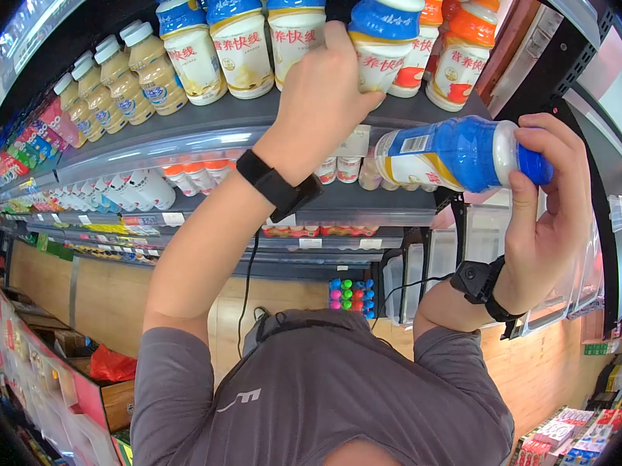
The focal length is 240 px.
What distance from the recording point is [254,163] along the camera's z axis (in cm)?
19.7

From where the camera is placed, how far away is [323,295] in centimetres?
154.7

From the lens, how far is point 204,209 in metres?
0.212

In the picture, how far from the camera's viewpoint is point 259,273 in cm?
146.1

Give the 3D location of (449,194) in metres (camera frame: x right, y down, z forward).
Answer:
(0.357, -0.097, 0.543)

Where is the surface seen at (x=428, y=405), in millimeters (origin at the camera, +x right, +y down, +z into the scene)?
(118, 178, 176)

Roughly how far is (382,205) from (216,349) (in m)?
1.680

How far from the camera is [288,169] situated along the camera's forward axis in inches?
7.69

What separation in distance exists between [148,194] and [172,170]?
114 mm

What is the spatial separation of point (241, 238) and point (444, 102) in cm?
32.4

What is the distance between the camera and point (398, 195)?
566 mm

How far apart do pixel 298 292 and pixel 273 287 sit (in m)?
0.178

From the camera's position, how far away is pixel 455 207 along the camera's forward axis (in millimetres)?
525

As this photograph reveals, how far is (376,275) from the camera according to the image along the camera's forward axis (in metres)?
1.328

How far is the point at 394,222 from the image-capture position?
0.683m

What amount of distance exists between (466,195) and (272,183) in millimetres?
495

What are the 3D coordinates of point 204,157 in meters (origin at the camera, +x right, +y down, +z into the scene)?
(-0.217, -0.152, 0.437)
